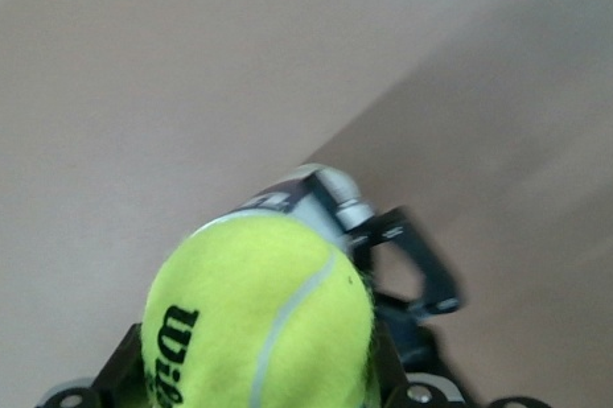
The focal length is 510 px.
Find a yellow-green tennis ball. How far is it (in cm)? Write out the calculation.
Pixel: (258, 318)
Endpoints: (143, 343), (369, 343)
Apparent size = 369 - 143 = 226 px
True size ≈ 5.7 cm
Depth = focal length * true size / apparent size = 510 * 5.7 / 226 = 12.9 cm
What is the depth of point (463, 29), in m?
0.397
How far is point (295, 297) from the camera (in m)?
0.123
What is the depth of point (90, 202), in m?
0.479
